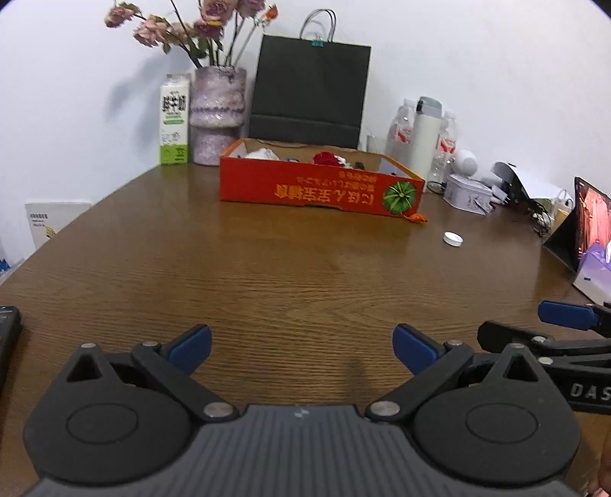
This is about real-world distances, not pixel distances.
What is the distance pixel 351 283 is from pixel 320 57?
0.528 m

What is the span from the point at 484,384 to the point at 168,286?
24.9 centimetres

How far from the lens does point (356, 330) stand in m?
0.220

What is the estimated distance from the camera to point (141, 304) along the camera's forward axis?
0.213 metres

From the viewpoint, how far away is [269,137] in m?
0.606

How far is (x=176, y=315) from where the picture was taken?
21.1cm

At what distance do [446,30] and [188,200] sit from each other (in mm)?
807

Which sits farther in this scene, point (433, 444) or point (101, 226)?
point (101, 226)

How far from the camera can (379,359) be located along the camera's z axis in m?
0.195

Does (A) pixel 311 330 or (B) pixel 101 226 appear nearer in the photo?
(A) pixel 311 330

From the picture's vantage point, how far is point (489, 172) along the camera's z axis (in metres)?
0.747

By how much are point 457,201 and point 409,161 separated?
14.8 cm

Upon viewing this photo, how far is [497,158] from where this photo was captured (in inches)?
28.41

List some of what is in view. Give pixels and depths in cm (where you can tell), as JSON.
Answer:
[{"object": "white bottle cap", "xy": [453, 238], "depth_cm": 39.2}, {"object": "red cardboard box", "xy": [321, 189], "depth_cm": 42.4}, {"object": "milk carton", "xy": [175, 121], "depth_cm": 58.2}, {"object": "black paper bag", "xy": [309, 92], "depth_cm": 56.1}, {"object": "tablet", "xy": [588, 222]}, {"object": "small orange scrap", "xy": [416, 218], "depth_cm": 44.3}]

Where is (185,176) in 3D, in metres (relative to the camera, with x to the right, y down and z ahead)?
(-0.246, -0.166, 0.541)

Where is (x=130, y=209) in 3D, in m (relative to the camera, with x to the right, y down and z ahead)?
(-0.266, -0.072, 0.377)

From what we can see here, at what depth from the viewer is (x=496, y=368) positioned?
0.222 ft

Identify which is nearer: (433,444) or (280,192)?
(433,444)
